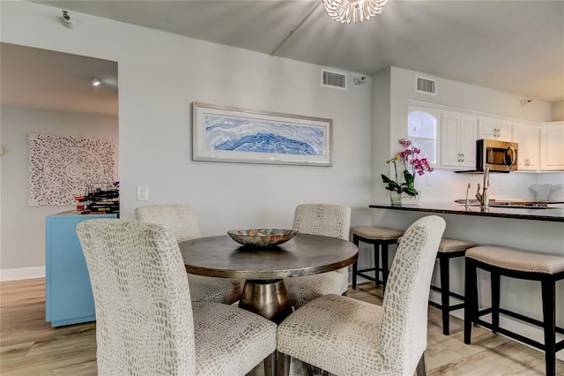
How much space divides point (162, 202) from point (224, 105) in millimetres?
1080

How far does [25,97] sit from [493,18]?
4.99 m

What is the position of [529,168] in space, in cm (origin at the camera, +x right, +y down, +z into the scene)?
(394, -32, 484)

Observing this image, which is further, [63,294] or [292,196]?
[292,196]

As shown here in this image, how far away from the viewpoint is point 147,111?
2.62 meters

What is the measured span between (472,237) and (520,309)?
23.6 inches

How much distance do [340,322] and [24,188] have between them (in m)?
4.64

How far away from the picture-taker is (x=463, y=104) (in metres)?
4.06

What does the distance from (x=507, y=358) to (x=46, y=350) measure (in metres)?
3.16

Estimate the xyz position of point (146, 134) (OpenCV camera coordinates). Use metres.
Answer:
(-1.17, -0.46, 2.62)

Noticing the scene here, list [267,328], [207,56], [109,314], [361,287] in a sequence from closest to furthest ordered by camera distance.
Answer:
[109,314] → [267,328] → [207,56] → [361,287]

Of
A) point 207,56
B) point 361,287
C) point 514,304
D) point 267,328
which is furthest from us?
point 361,287

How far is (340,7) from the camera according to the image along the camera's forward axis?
189 centimetres

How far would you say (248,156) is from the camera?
3023mm

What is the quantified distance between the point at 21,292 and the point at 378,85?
4.76m

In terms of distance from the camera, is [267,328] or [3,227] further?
[3,227]

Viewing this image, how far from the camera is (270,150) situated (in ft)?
10.3

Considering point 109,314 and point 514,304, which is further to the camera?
point 514,304

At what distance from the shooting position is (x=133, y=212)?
2.58 m

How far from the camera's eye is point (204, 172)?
2.86m

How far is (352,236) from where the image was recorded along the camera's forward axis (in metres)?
3.41

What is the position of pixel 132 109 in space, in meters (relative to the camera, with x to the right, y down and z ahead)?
(-1.26, -0.66, 2.56)

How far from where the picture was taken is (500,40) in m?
2.84
